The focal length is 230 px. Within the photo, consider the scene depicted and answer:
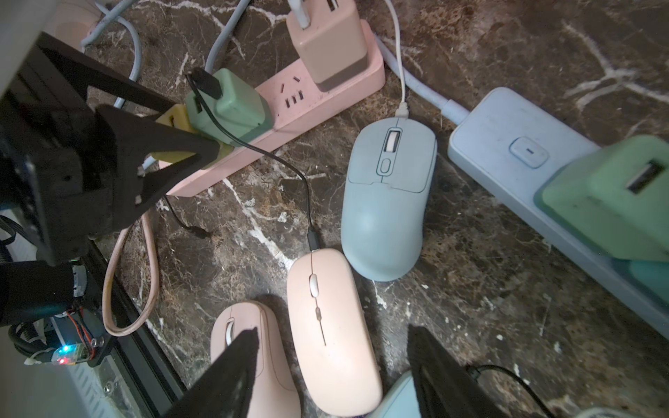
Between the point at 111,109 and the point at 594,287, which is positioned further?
the point at 594,287

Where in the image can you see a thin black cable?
[289,163]

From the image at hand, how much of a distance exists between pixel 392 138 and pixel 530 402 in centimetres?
17.5

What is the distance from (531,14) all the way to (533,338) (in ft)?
0.664

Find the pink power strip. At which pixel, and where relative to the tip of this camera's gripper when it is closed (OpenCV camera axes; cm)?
(325,97), offset (-0.6, -12.9, 8.5)

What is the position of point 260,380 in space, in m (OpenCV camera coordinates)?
(-0.053, 0.119, 0.171)

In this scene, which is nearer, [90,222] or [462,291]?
[90,222]

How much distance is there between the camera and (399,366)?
0.555 ft

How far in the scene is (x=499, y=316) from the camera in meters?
0.152

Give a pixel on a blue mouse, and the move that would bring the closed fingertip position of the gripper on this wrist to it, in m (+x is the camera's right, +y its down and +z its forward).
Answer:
(389, 202), offset (0.035, -0.053, 0.052)

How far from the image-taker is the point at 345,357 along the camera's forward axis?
0.520 ft

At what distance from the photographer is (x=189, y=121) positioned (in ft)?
0.538

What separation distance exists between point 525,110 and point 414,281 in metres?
0.120

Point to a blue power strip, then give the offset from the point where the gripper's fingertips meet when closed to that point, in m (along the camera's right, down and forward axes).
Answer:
(507, 152), offset (0.100, -0.080, 0.040)

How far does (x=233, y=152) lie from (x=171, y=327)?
0.190 metres

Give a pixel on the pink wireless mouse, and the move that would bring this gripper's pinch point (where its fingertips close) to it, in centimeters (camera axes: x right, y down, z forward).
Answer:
[333,325], offset (0.0, 2.6, 6.8)

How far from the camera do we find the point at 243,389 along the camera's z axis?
8.3 cm

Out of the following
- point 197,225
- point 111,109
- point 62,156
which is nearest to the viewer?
point 62,156

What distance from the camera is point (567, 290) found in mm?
142

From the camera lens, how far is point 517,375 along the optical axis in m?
0.146

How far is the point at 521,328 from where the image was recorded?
5.81 inches

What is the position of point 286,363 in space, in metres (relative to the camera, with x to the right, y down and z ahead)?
(-0.038, 0.122, 0.195)
